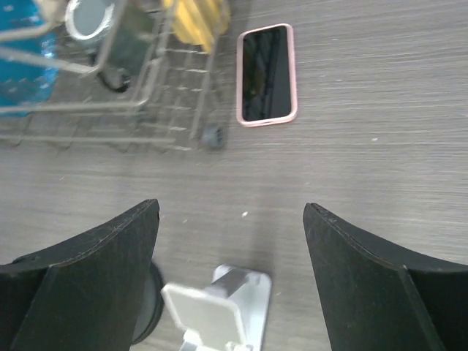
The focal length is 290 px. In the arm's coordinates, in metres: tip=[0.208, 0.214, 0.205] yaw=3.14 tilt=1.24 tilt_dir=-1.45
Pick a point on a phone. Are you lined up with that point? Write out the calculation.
Phone: at (267, 91)
Going straight down, the gripper lands at: (289, 245)
Offset right in the image ≈ -0.014 m
Offset up in the image ≈ 0.198 m
Image right, in the arm's axes = (cos(yaw), sin(yaw)) = (cos(3.14), sin(3.14)) = (-1.000, 0.002)
Image up, in the arm's axes = (-sin(yaw), cos(yaw)) = (-0.002, -1.000)
Move = offset right × image right + offset up × image up = -0.014 × (-1.000, 0.002) + 0.198 × (-0.002, -1.000) = (0.014, -0.198) m
Goal = tip + move = (0.208, 0.214) + (0.014, -0.198) = (0.222, 0.016) m
Length of the move = √(0.014² + (-0.198)²) = 0.198 m
Lined up (within 0.02 m)? 0.198 ≥ 0.02, so no
